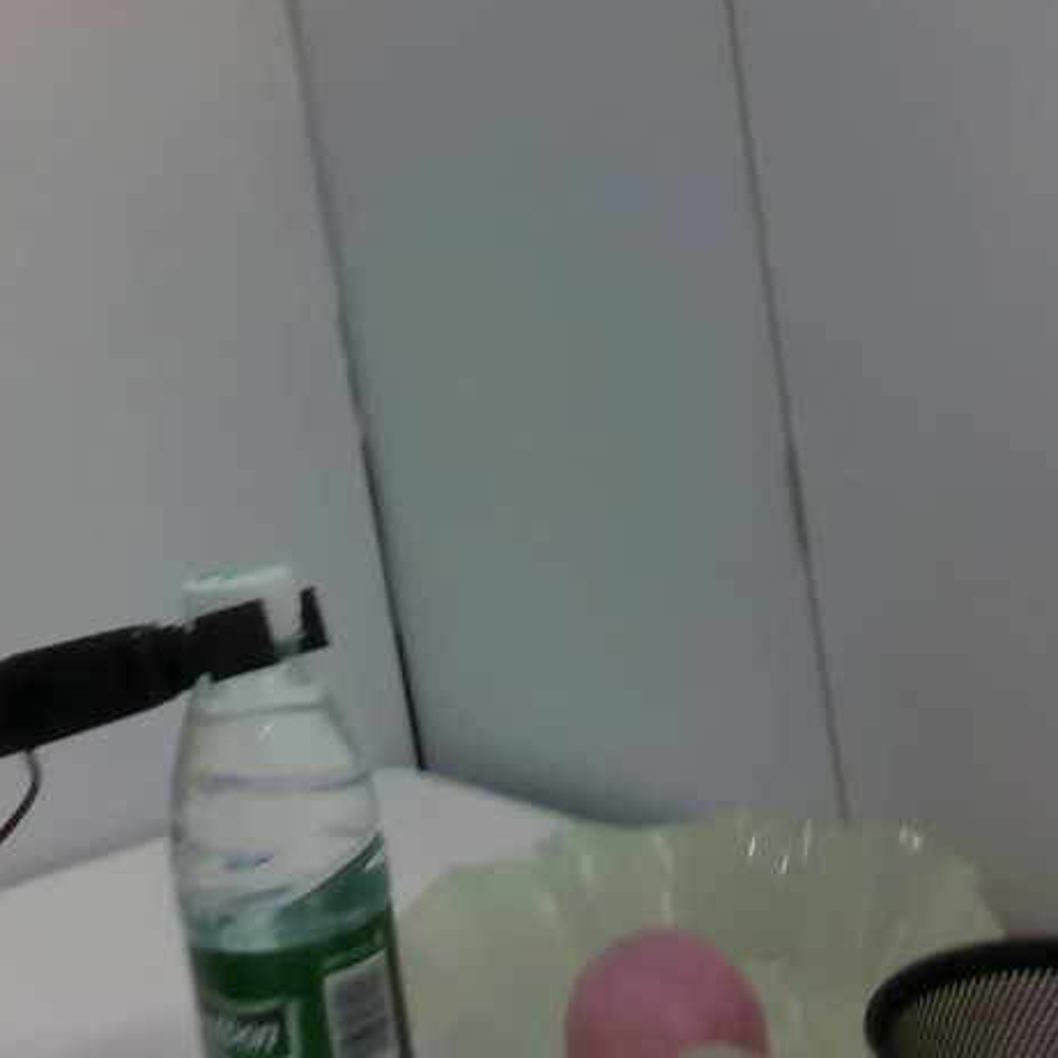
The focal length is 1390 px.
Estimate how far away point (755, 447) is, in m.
0.624
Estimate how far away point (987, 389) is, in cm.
52.1
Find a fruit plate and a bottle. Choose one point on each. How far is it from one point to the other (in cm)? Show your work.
Fruit plate: pixel (822, 909), depth ≈ 55.3 cm
Bottle: pixel (279, 863), depth ≈ 38.1 cm
Difference in the image plane ≈ 20.8 cm
Depth difference = 55.3 − 38.1 = 17.2 cm
Total distance = √(difference in the image plane² + depth difference²) = √(20.8² + 17.2²) = 27.0 cm
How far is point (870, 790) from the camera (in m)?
0.612
